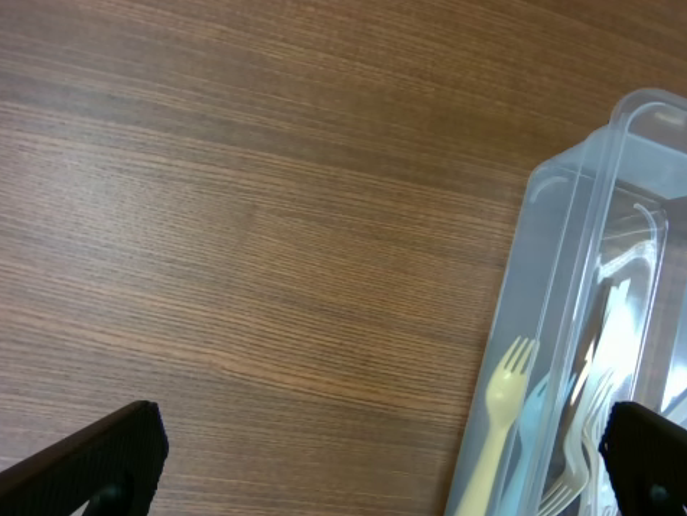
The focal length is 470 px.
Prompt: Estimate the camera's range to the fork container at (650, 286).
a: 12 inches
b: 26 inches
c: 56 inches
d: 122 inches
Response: a

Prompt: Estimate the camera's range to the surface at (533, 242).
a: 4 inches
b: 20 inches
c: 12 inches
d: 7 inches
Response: c

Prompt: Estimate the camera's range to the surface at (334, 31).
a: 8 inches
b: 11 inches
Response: b

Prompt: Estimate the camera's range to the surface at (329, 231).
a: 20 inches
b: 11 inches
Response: b

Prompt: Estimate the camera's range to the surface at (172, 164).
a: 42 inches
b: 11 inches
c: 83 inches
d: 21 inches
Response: b

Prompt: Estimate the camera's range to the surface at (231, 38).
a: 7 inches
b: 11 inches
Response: b

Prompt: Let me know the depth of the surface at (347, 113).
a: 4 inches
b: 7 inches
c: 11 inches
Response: c

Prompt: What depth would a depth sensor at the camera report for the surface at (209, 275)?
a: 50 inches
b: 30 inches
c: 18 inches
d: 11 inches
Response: d

